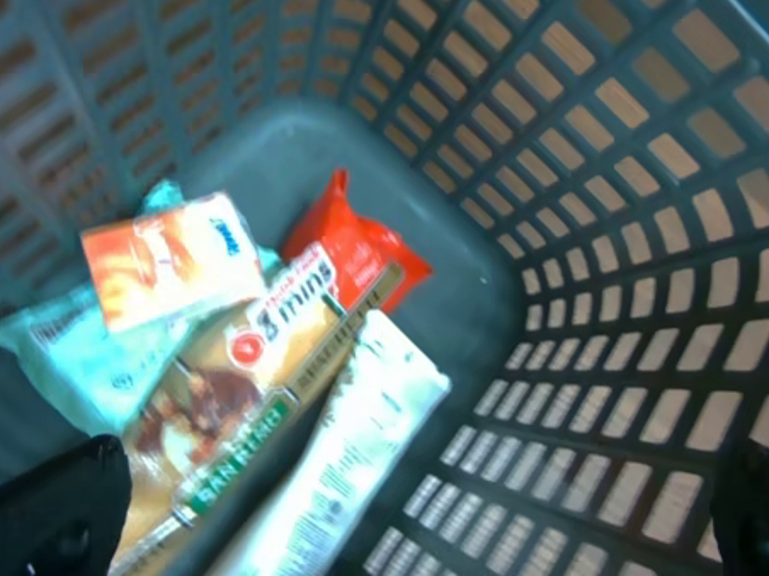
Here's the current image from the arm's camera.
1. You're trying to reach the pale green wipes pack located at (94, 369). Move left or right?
Left, that's it.
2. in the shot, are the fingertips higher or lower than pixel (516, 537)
The fingertips are higher in the shot.
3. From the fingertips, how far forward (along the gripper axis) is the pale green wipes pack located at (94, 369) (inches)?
That'd be 6.0 in.
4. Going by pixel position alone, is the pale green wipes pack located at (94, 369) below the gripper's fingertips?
No.
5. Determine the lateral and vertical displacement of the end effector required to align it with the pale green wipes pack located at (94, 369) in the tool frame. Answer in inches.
It's 6.2 in left and 3.6 in down.
